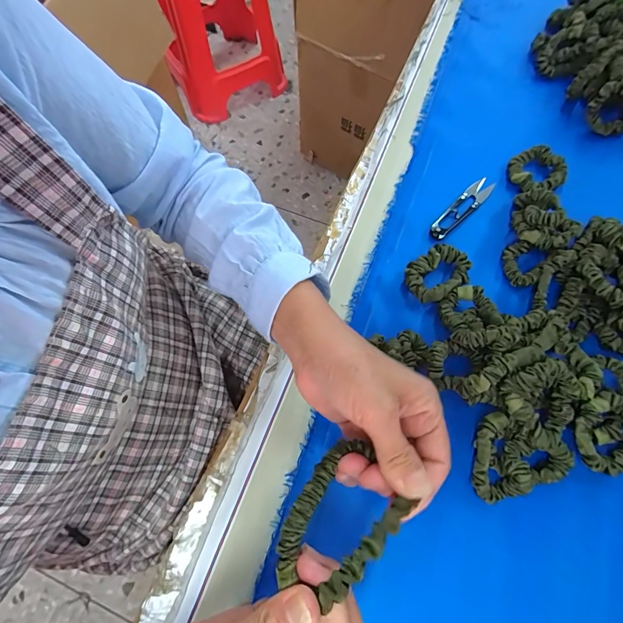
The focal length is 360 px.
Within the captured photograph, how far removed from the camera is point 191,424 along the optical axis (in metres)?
0.379

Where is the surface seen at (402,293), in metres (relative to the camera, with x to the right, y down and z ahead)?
(0.091, -0.018, 0.358)

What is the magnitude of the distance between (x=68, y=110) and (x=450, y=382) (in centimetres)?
33.6

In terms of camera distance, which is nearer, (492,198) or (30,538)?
(30,538)

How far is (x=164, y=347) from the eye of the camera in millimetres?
356

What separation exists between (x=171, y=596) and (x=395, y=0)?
99.6 cm

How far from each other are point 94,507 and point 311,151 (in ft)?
3.959

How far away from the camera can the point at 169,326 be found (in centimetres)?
37.0

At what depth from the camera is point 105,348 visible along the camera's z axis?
0.240m

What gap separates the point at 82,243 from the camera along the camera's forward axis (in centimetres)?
21.7

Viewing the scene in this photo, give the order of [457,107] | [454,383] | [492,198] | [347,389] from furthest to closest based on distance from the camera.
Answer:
[457,107] → [492,198] → [454,383] → [347,389]

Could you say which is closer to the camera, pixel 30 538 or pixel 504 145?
pixel 30 538

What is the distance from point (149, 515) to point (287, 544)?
0.759 ft

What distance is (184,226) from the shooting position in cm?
31.8

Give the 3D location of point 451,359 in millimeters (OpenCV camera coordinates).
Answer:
(126, 43, 320)

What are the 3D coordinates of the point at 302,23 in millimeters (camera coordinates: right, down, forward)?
(-22, -725, 899)

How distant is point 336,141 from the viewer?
1.147 metres

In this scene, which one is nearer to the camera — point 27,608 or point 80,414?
point 80,414

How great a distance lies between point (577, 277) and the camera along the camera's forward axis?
1.100ft

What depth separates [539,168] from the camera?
406 millimetres

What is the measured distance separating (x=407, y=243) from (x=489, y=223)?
10.1cm

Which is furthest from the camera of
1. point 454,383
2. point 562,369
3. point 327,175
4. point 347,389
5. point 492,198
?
point 327,175

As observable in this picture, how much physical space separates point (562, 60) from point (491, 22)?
0.383ft
